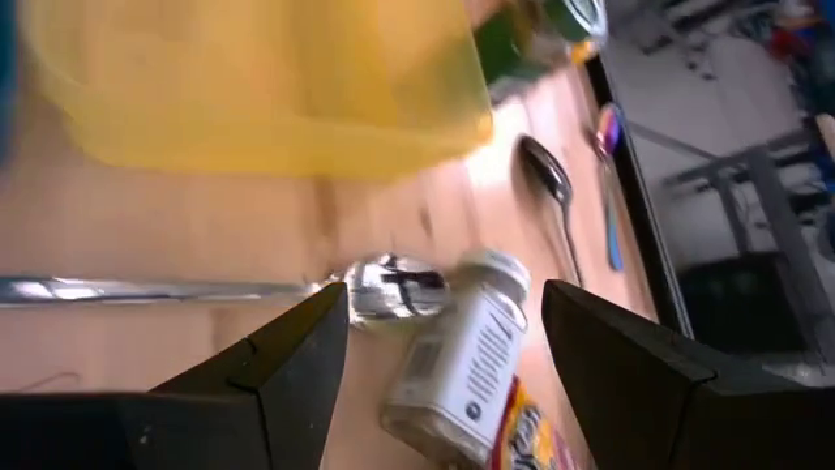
The metal spoon near (398,289) sits 11 centimeters from the gripper's fingertips.
